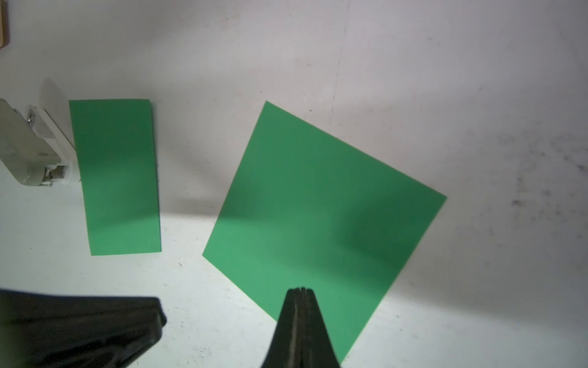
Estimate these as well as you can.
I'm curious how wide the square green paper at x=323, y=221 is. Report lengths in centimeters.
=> 11.7cm
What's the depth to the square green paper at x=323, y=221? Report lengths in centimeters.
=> 12.8cm
